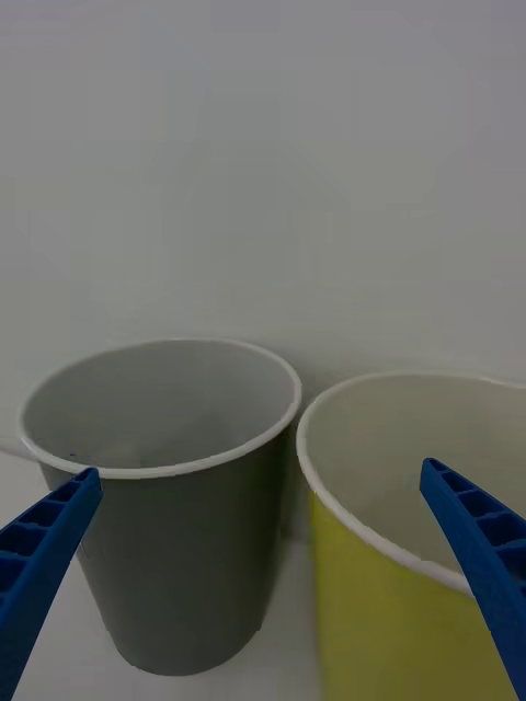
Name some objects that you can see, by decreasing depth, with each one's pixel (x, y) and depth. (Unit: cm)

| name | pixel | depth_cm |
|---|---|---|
| gray paper cup | [185, 438] | 43.6 |
| yellow paper cup | [399, 619] | 20.7 |

